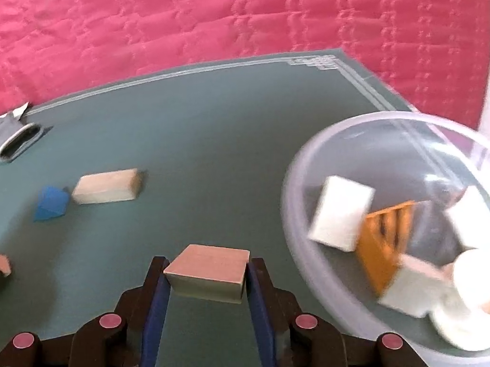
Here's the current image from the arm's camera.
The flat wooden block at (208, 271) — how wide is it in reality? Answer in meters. ~0.031 m
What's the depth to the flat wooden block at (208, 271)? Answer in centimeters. ~11.1 cm
